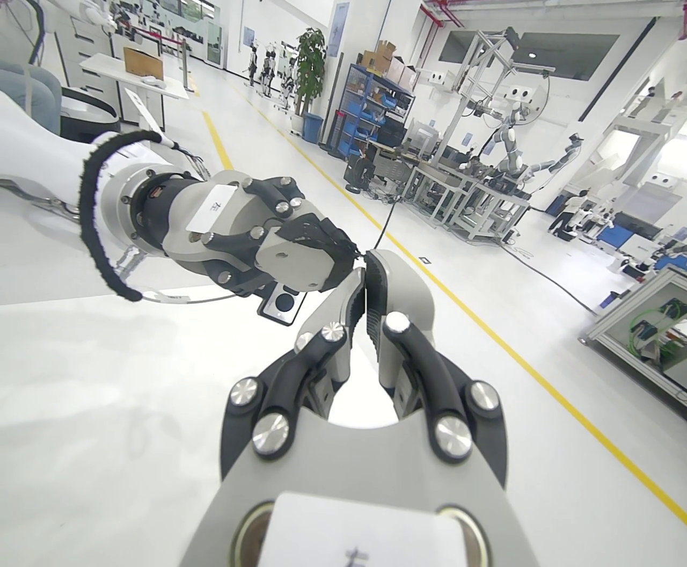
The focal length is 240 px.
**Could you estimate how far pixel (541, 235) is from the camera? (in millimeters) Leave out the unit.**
5245

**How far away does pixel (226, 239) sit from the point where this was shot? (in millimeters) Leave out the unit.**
134

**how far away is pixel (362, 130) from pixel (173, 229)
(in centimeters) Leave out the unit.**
536.6

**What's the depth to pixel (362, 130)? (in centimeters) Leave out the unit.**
479.5

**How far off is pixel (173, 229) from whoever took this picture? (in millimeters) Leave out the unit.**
156

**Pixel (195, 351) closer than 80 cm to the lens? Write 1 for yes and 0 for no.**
1

